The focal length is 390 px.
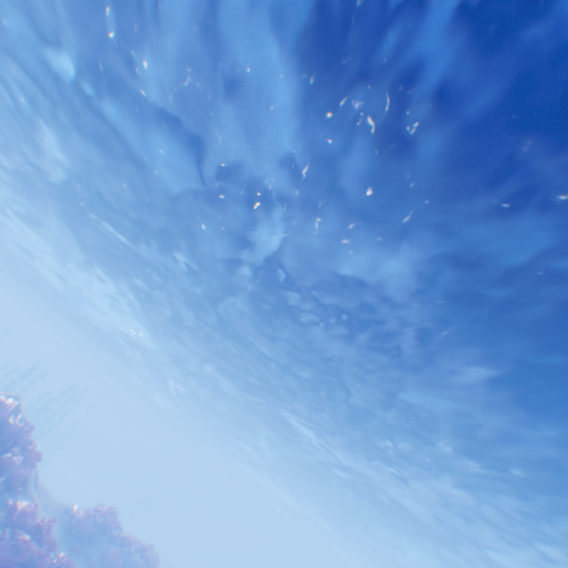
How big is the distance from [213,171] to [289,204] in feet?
9.19

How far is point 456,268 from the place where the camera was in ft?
31.4

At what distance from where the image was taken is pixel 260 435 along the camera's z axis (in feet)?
110

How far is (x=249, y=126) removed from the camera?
10210mm

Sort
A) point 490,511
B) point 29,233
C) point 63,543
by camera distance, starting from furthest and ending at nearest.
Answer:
point 29,233 → point 490,511 → point 63,543

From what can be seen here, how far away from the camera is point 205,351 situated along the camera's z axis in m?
25.4

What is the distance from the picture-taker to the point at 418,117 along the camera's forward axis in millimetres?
7602

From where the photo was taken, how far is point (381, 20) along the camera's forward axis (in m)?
6.84

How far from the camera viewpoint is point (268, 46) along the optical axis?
8.38 m

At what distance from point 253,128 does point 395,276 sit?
18.2ft

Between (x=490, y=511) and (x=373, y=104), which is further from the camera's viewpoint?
(x=490, y=511)

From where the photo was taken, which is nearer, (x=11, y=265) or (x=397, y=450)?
(x=397, y=450)

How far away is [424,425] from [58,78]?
61.6 ft

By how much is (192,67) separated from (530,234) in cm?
883

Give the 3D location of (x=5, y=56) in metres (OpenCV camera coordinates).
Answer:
(-9.78, -8.00, 14.33)

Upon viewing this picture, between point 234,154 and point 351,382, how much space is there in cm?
1090

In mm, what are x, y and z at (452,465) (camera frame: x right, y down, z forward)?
(7717, 8310, 17220)

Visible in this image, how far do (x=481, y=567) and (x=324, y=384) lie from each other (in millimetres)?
19609

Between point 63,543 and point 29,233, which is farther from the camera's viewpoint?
point 29,233

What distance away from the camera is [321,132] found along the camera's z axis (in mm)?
9108

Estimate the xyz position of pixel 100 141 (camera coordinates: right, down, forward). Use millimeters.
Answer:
(-6726, -5224, 14741)

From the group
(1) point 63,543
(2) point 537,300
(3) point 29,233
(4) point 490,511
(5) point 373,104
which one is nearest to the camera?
(5) point 373,104

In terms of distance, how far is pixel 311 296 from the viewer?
46.2 ft
